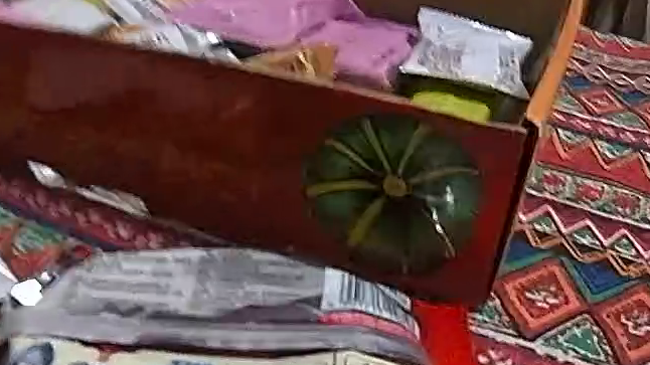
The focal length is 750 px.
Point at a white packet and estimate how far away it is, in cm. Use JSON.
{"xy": [468, 51], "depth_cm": 35.6}
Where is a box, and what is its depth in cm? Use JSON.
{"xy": [222, 147], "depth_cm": 24.1}
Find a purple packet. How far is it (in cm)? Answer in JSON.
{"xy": [273, 15], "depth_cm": 36.9}
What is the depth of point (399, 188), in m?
0.23
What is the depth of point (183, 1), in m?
0.39
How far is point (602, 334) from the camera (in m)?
0.24
